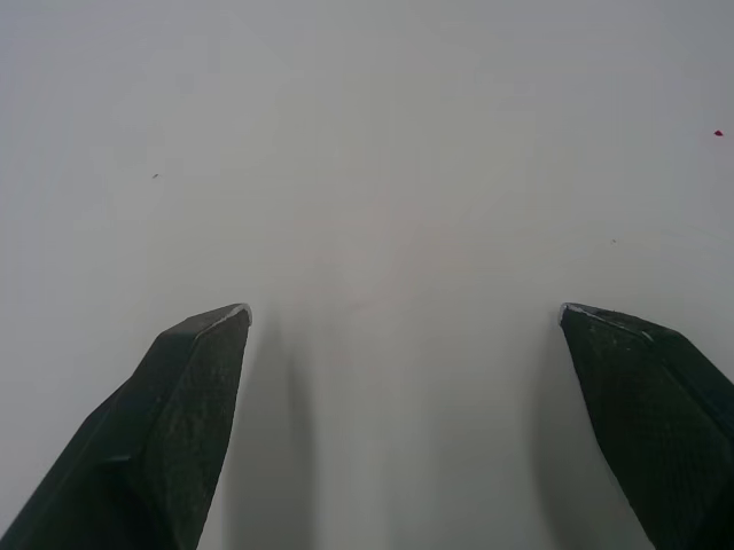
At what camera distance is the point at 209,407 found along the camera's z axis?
7.6 cm

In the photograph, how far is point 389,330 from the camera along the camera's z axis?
0.11m

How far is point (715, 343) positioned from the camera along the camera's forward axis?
98mm

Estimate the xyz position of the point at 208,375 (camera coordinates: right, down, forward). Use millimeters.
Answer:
(-27, 17, 75)

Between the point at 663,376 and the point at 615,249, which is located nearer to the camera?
the point at 663,376

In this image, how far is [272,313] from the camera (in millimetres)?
114

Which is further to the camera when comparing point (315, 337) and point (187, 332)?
point (315, 337)

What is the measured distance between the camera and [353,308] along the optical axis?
0.11 metres

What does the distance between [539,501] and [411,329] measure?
4.4 centimetres

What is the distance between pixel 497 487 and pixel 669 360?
1.69 inches

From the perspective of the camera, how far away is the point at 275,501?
0.313 feet

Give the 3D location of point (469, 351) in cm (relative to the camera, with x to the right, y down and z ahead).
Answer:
(2.3, 1.8, 10.3)

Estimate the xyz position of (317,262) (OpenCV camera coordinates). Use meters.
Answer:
(-0.014, -0.003, 0.118)

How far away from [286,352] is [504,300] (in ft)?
0.18

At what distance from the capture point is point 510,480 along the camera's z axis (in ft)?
0.30

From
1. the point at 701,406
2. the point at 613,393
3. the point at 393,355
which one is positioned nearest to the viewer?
the point at 701,406

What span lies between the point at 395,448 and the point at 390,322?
1.12 inches

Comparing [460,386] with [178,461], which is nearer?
[178,461]

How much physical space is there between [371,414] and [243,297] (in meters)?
0.04

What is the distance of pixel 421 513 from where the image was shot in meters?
0.09

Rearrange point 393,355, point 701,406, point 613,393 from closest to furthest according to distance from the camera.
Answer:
point 701,406
point 613,393
point 393,355

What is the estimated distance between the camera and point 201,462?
0.07m
